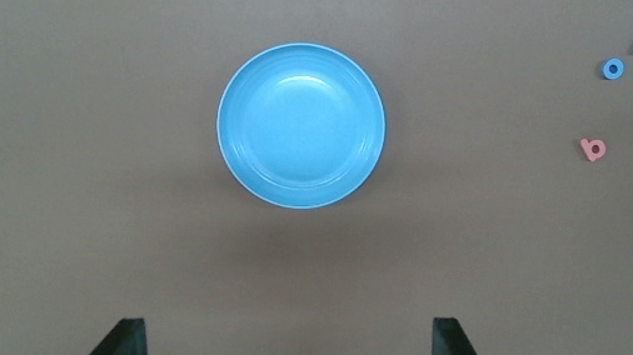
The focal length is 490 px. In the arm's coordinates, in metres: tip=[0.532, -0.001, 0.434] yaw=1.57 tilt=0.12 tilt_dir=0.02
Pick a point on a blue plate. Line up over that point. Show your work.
Blue plate: at (299, 111)
Where the gripper would land: (311, 123)
Gap right in the picture ≈ -0.015 m
Gap up in the picture ≈ 0.015 m
Picture right, in the arm's axes = (cos(yaw), sin(yaw)) = (cos(1.57), sin(1.57)) = (0.001, 1.000)
Picture up, in the arm's axes = (-sin(yaw), cos(yaw)) = (-1.000, 0.001)
Move = gap right × picture right + gap up × picture up = -0.015 × (0.001, 1.000) + 0.015 × (-1.000, 0.001) = (-0.015, -0.015) m
New position = tip + move = (0.532, -0.001) + (-0.015, -0.015) = (0.517, -0.016) m
Distance to move = √((-0.015)² + (-0.015)²) = 0.021 m
Lined up to begin with (within 0.02 m)? 0.021 ≥ 0.02, so no
